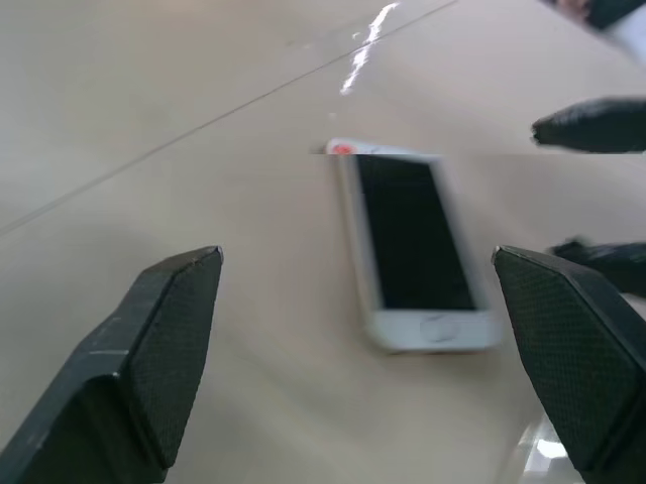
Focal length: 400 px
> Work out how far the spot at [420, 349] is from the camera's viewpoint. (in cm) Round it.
16
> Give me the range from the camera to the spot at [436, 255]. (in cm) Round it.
19
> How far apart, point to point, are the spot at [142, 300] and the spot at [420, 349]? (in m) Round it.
0.12
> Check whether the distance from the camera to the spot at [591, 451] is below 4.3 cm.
No
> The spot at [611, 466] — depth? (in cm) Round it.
6
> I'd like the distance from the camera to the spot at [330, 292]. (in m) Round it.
0.17
